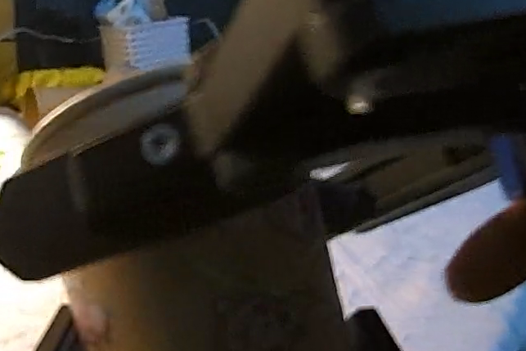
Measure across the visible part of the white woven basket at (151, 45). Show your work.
Physical span ≈ 11.7 cm
Edges: (103, 49), (189, 40)
Apparent span = √((189 − 103)² + (49 − 40)²) = 86 px
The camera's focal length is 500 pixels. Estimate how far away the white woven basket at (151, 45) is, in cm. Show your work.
Distance = focal length × physical span ÷ apparent span = 500 × 11.7 ÷ 86 = 68.0 cm
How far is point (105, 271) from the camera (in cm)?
9.1
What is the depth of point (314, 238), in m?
0.098
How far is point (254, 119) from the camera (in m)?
0.053
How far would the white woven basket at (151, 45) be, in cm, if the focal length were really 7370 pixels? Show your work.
Distance = focal length × physical span ÷ apparent span = 7370 × 11.7 ÷ 86 = 1002.7 cm
